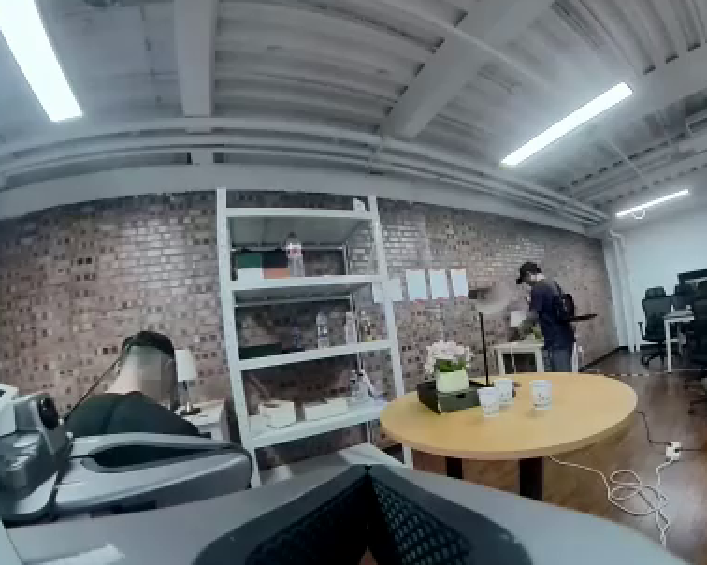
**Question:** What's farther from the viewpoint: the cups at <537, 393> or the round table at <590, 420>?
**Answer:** The cups.

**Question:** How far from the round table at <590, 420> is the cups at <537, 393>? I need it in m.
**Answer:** 0.19 m.

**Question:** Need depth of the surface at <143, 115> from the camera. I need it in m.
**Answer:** 1.68 m.

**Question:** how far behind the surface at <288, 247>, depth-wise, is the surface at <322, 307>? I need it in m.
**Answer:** 0.49 m.

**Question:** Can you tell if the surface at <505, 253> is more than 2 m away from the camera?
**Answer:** Yes.

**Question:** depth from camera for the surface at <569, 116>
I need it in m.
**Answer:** 1.54 m.

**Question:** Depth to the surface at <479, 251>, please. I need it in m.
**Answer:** 3.03 m.

